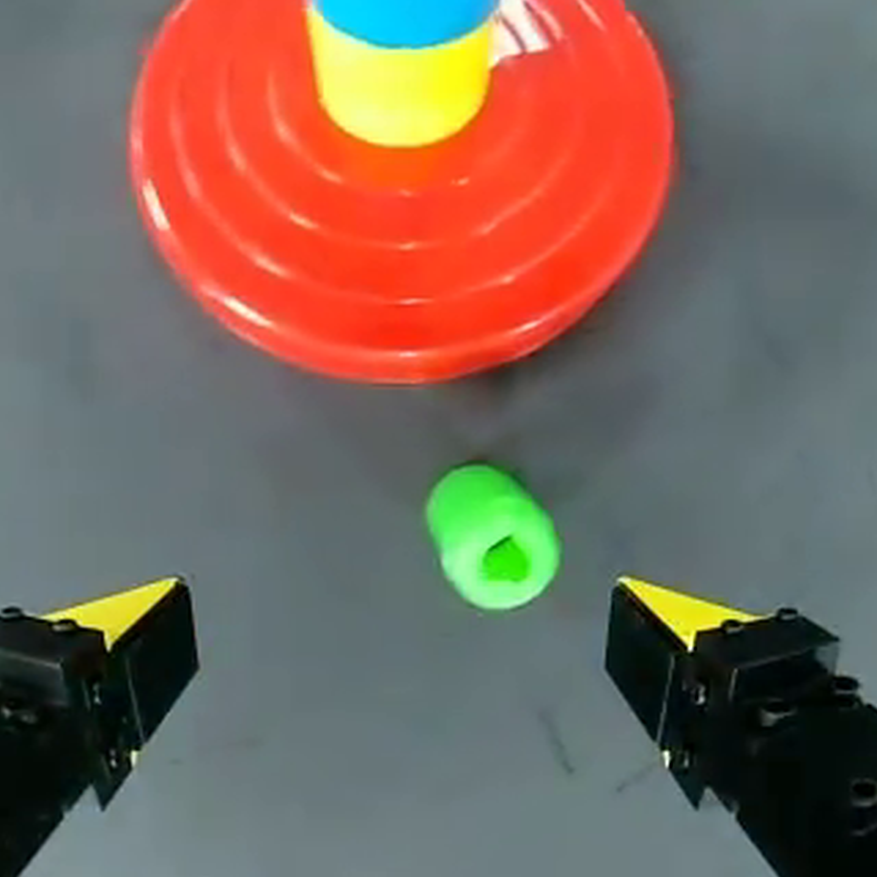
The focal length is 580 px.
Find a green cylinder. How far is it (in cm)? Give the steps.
Pixel: (494, 533)
Edge pixels: (439, 555), (550, 515)
Size in the image = √((550 - 439)² + (555 - 515)²) = 118 px
True size ≈ 2.5 cm
Depth = focal length × true size / size in the image = 580 × 2.5 / 118 = 12.3 cm
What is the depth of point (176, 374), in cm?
16.6
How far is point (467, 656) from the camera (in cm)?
16.4
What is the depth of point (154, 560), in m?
0.164
